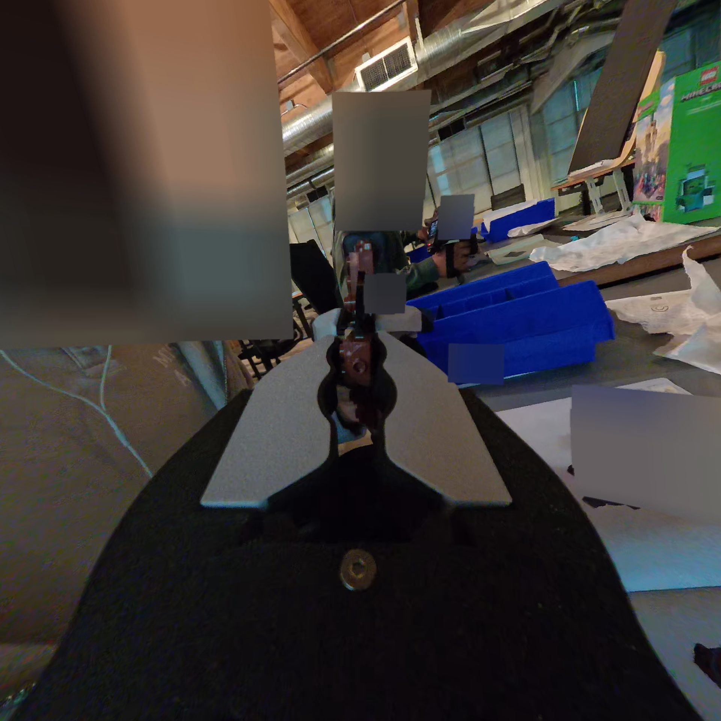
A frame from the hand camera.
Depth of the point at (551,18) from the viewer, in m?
4.23 m
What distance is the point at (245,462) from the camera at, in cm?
7 cm
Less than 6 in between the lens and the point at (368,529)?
No
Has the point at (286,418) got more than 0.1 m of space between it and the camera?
No
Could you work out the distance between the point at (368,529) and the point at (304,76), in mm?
5353 mm
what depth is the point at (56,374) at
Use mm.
160 mm
